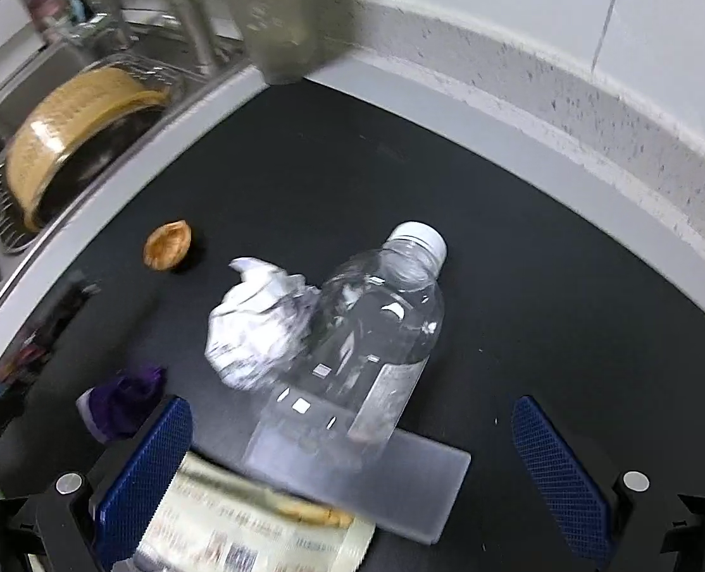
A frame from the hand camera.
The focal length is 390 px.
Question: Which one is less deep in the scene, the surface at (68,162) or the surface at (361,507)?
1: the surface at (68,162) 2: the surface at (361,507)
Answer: 2

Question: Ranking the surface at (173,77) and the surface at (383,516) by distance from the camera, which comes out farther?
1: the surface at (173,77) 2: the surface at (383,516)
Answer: 1

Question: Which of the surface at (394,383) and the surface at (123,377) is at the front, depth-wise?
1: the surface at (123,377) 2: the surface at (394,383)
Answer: 2

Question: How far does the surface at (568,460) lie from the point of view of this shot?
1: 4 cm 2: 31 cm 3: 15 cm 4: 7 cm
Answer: 4

